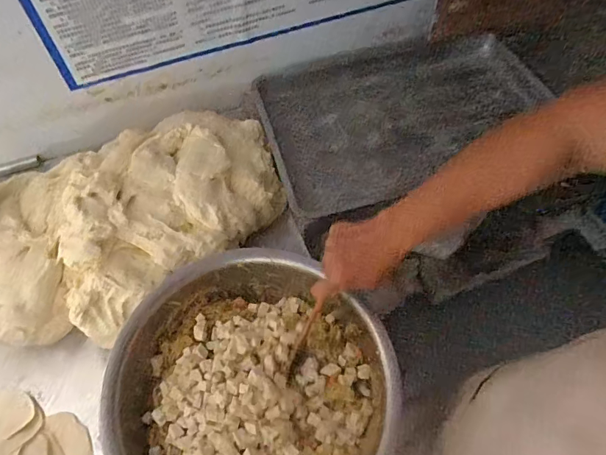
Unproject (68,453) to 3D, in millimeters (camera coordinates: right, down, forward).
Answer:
(-354, 340, 603)

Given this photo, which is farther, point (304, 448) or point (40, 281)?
point (40, 281)

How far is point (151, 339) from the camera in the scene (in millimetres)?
617

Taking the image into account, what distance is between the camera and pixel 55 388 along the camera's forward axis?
662 mm

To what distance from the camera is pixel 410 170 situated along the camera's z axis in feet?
2.822

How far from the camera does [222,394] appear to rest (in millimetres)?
554

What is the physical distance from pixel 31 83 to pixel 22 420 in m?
0.624

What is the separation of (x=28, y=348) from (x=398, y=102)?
2.905 feet

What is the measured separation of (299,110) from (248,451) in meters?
0.666

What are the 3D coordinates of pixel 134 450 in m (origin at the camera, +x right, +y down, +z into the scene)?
(-0.224, 0.297, 0.539)

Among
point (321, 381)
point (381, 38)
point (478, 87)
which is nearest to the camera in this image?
point (321, 381)

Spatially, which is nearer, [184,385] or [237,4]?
[184,385]

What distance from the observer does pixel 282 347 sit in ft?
1.981

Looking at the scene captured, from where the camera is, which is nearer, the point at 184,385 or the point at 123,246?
the point at 184,385

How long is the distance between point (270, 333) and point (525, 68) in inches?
29.67

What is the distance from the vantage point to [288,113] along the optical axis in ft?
2.952

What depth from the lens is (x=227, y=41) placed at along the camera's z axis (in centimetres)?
89.2

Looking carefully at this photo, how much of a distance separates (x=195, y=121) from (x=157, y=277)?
0.326 m

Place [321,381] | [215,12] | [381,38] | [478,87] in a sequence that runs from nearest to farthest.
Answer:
1. [321,381]
2. [215,12]
3. [478,87]
4. [381,38]

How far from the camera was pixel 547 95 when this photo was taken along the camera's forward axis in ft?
2.964

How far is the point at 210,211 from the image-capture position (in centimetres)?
72.9

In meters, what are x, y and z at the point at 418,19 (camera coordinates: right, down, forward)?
(0.281, -0.509, 1.053)

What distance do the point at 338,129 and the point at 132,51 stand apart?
1.496ft
